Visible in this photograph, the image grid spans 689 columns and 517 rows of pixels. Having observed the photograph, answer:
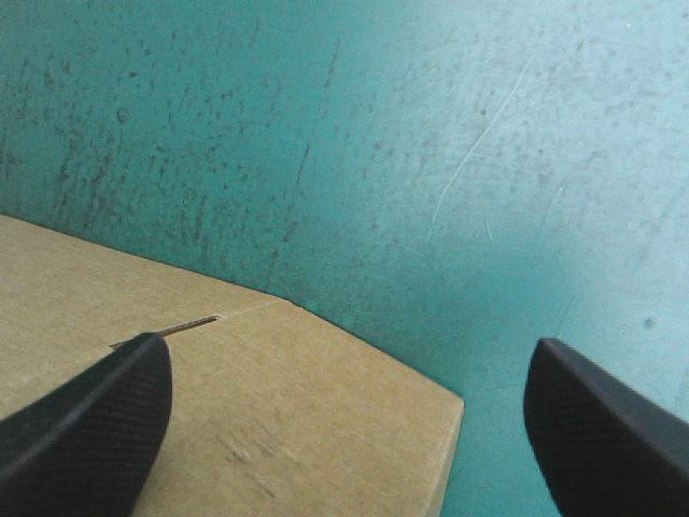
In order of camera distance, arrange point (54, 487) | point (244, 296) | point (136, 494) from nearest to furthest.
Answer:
point (54, 487), point (136, 494), point (244, 296)

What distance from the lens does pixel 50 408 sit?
3.36 inches

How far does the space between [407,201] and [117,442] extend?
18.4cm

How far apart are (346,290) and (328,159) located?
0.219ft

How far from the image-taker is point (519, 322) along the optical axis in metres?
0.24

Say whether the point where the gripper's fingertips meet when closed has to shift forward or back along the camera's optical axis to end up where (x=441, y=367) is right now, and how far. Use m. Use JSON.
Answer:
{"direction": "forward", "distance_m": 0.134}

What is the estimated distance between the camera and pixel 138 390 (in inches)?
4.09

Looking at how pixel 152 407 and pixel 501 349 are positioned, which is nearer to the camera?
pixel 152 407

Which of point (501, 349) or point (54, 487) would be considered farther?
point (501, 349)

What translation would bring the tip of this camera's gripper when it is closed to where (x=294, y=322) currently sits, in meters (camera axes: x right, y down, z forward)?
(-0.024, 0.010, 0.128)

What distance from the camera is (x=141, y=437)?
0.350 ft

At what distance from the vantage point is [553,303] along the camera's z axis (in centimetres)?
23.9

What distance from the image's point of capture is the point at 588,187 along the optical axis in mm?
233

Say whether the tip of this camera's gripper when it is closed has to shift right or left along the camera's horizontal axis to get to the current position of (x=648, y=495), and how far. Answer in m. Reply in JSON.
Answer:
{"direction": "right", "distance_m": 0.043}

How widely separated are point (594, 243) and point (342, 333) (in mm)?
122

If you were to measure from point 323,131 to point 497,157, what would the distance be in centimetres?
8.7

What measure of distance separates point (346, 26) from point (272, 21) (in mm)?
40

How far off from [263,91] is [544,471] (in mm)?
224

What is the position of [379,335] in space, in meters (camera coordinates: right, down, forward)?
(0.018, 0.051, 0.265)

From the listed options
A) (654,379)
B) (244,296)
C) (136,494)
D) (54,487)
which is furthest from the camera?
(244,296)

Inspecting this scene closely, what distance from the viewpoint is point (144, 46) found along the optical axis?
0.30 metres

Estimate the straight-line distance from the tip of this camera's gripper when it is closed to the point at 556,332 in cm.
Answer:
15.0

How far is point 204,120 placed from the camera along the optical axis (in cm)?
29.1

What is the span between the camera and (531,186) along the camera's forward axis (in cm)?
24.0

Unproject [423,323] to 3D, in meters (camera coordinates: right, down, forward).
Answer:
(0.039, 0.044, 0.258)

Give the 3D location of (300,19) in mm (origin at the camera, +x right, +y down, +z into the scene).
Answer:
(-21, -108, 271)
